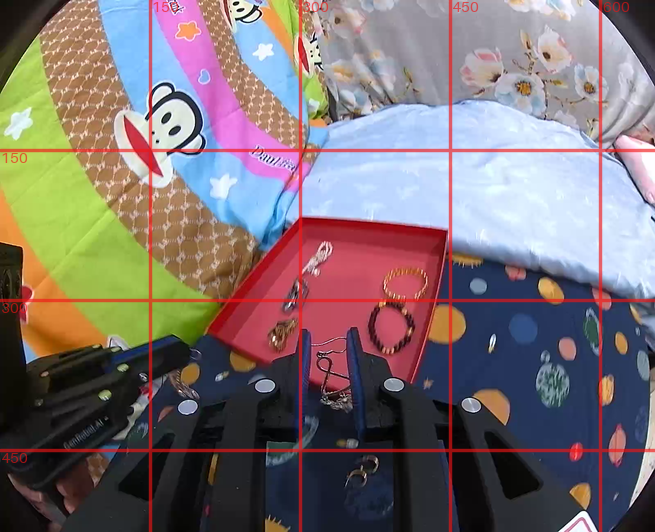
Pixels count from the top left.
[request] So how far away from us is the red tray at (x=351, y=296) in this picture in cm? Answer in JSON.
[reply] {"result_cm": 33.2}
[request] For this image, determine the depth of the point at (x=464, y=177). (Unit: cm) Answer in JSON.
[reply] {"result_cm": 41.8}
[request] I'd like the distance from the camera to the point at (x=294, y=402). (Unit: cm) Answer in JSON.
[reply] {"result_cm": 7.4}
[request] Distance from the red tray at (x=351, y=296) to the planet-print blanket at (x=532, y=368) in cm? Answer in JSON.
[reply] {"result_cm": 24.7}
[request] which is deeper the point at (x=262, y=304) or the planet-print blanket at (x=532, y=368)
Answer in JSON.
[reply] {"result": "point at (x=262, y=304)"}
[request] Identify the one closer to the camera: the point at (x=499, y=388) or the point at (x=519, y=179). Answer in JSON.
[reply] {"result": "point at (x=499, y=388)"}
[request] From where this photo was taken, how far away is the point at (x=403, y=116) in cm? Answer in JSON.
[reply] {"result_cm": 75.7}
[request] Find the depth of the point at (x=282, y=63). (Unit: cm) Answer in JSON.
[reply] {"result_cm": 53.8}
